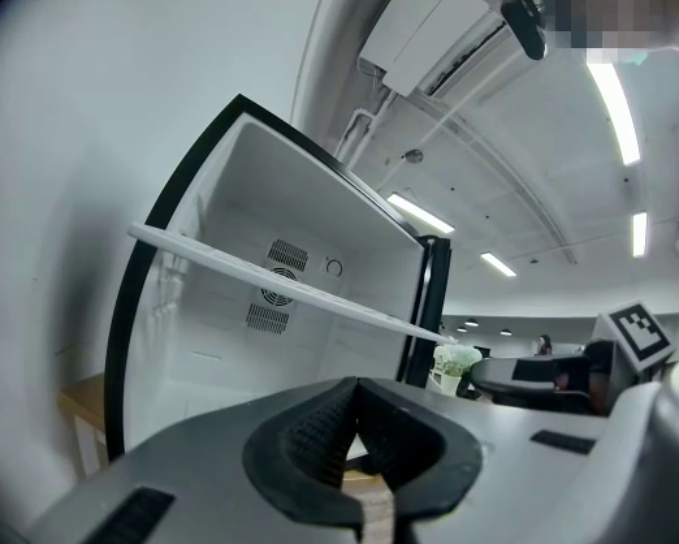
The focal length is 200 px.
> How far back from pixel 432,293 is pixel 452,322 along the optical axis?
14.4 feet
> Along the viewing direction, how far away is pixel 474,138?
6.1 feet
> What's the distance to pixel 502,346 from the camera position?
13.5 feet
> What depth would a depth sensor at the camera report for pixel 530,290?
12.2 feet
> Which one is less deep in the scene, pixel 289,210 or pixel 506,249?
pixel 289,210
